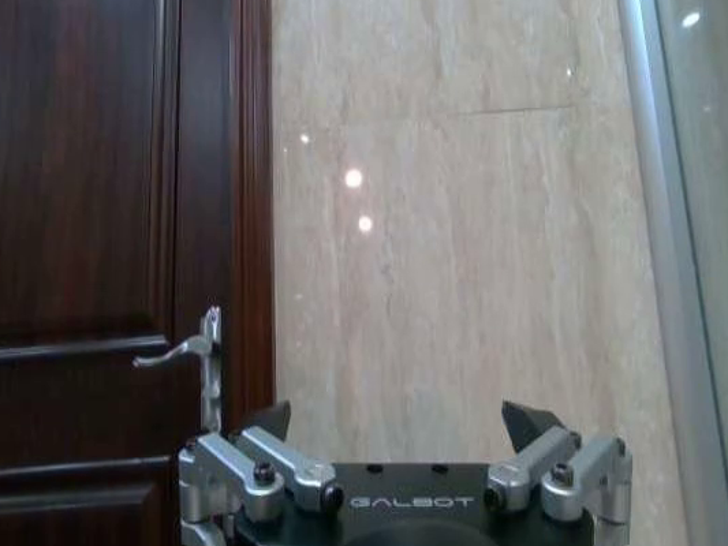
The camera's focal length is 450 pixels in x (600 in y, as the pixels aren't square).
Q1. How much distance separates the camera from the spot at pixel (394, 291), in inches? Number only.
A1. 23.7

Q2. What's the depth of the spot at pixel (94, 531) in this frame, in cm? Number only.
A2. 66.0

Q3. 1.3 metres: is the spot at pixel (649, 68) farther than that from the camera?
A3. no

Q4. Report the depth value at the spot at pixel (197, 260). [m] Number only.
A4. 0.699

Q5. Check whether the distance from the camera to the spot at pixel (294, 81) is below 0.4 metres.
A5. no

